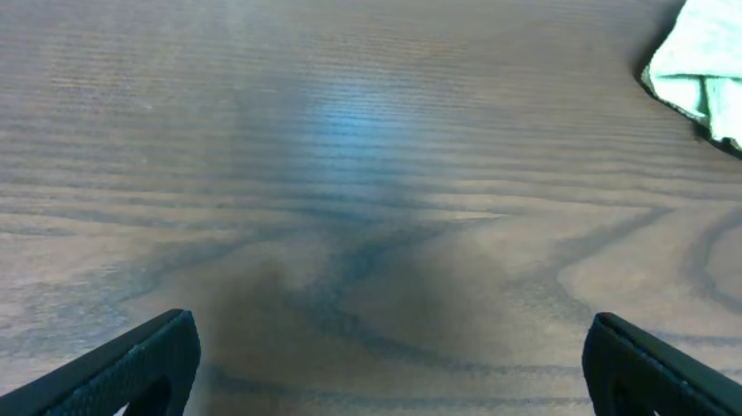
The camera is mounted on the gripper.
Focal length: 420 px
Question: Tell me the horizontal and vertical moves to align the end effector with the cloth located at (734, 66). Measure in inches. Just the number. Use signs: + is right and down.
Answer: [+9.3, -0.7]

Question: Ignoring left-right and up-down, how far ahead of the fingers along the tool axis is the cloth located at (734, 66)? Measure in inches. Just the number.
Answer: 8.6

